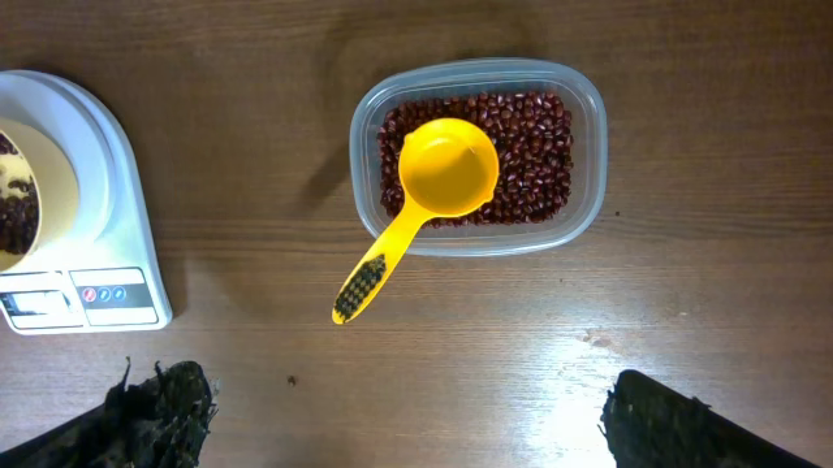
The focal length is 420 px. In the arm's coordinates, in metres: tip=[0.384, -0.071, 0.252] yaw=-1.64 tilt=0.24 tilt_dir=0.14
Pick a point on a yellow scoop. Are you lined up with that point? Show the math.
Yellow scoop: pixel (449, 155)
Going straight down, the gripper lands at: (430, 225)
Error right in the picture ~ 0.014 m
Error up in the picture ~ 0.051 m
Picture right, in the arm's axes = (cos(yaw), sin(yaw)) = (cos(-1.64), sin(-1.64)) = (-0.069, -0.998)
Picture up, in the arm's axes = (-sin(yaw), cos(yaw)) = (0.998, -0.069)
Move = error right * picture right + error up * picture up = 0.014 * (-0.069, -0.998) + 0.051 * (0.998, -0.069) = (0.050, -0.017) m
Goal = tip + move = (0.384, -0.071) + (0.050, -0.017) = (0.434, -0.088) m
Distance to move = sqrt(0.050**2 + (-0.017)**2) = 0.053 m
Lined up (within 0.02 m)? 0.053 >= 0.02, so no
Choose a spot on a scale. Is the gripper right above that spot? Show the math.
Scale: pixel (82, 287)
Going straight down, the gripper lands at: (430, 225)
Error right in the picture ~ -0.302 m
Error up in the picture ~ -0.064 m
Picture right, in the arm's axes = (cos(yaw), sin(yaw)) = (cos(-1.64), sin(-1.64)) = (-0.069, -0.998)
Picture up, in the arm's axes = (-sin(yaw), cos(yaw)) = (0.998, -0.069)
Move = error right * picture right + error up * picture up = -0.302 * (-0.069, -0.998) + (-0.064) * (0.998, -0.069) = (-0.043, 0.306) m
Goal = tip + move = (0.384, -0.071) + (-0.043, 0.306) = (0.341, 0.235) m
Distance to move = sqrt((-0.043)**2 + 0.306**2) = 0.309 m
Lined up (within 0.02 m)? 0.309 >= 0.02, so no
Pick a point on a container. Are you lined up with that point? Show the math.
Container: pixel (492, 76)
Going straight down, the gripper lands at: (430, 225)
Error right in the picture ~ 0.038 m
Error up in the picture ~ 0.099 m
Picture right, in the arm's axes = (cos(yaw), sin(yaw)) = (cos(-1.64), sin(-1.64)) = (-0.069, -0.998)
Picture up, in the arm's axes = (-sin(yaw), cos(yaw)) = (0.998, -0.069)
Move = error right * picture right + error up * picture up = 0.038 * (-0.069, -0.998) + 0.099 * (0.998, -0.069) = (0.096, -0.045) m
Goal = tip + move = (0.384, -0.071) + (0.096, -0.045) = (0.480, -0.116) m
Distance to move = sqrt(0.096**2 + (-0.045)**2) = 0.106 m
Lined up (within 0.02 m)? 0.106 >= 0.02, so no
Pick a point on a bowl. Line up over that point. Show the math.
Bowl: pixel (39, 163)
Going straight down, the gripper lands at: (430, 225)
Error right in the picture ~ -0.272 m
Error up in the picture ~ 0.044 m
Picture right, in the arm's axes = (cos(yaw), sin(yaw)) = (cos(-1.64), sin(-1.64)) = (-0.069, -0.998)
Picture up, in the arm's axes = (-sin(yaw), cos(yaw)) = (0.998, -0.069)
Move = error right * picture right + error up * picture up = -0.272 * (-0.069, -0.998) + 0.044 * (0.998, -0.069) = (0.063, 0.268) m
Goal = tip + move = (0.384, -0.071) + (0.063, 0.268) = (0.447, 0.197) m
Distance to move = sqrt(0.063**2 + 0.268**2) = 0.275 m
Lined up to begin with (within 0.02 m)? 0.275 >= 0.02, so no
